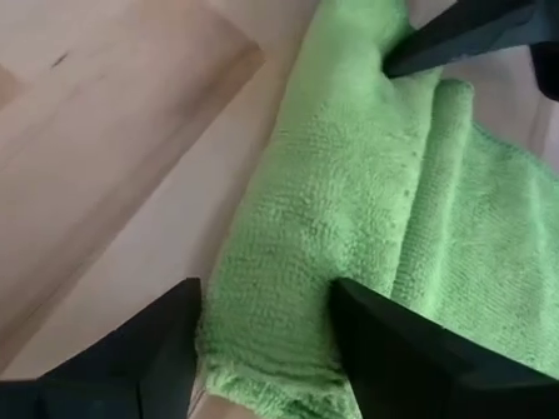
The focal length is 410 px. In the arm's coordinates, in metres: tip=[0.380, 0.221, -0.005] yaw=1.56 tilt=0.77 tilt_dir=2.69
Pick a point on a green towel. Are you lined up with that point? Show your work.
Green towel: at (397, 201)
Spot straight below the gripper: (265, 295)
Error right in the picture ≈ 0.043 m
Error up in the picture ≈ 0.029 m
Picture right, in the arm's axes = (cos(yaw), sin(yaw)) = (cos(1.56), sin(1.56)) = (0.011, 1.000)
Picture up, in the arm's axes = (-sin(yaw), cos(yaw)) = (-1.000, 0.011)
Move = error right * picture right + error up * picture up = 0.043 * (0.011, 1.000) + 0.029 * (-1.000, 0.011) = (-0.029, 0.043) m
Target = tip + move = (0.380, 0.221) + (-0.029, 0.043) = (0.351, 0.264) m
Distance to move = sqrt((-0.029)^2 + 0.043^2) = 0.052 m
Lined up (within 0.02 m)? 0.052 >= 0.02, so no
